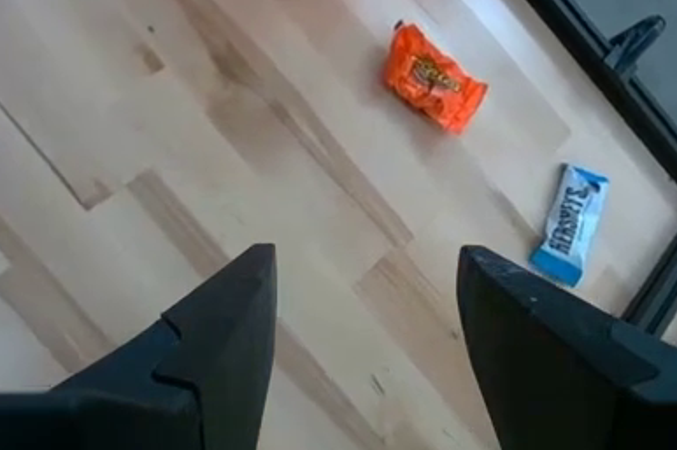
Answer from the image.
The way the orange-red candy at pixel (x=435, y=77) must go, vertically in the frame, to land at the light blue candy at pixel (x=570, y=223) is down.
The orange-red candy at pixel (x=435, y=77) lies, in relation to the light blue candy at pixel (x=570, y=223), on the left side of it in the image.
